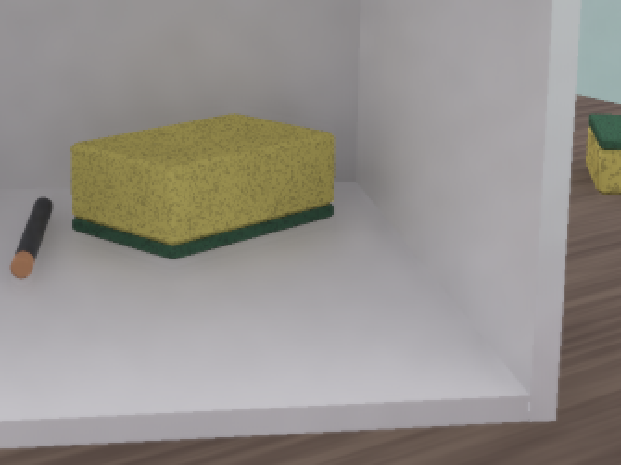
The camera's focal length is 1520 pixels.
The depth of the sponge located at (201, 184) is 65.0 cm.
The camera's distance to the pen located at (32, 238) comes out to 64.6 cm.
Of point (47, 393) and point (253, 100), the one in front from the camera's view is point (47, 393).
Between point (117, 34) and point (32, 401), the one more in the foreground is point (32, 401).
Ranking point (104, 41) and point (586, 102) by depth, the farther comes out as point (586, 102).
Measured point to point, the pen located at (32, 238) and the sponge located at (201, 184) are 7.5 cm apart.
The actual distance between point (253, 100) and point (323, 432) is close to 30.6 cm.
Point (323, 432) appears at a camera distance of 49.6 cm.
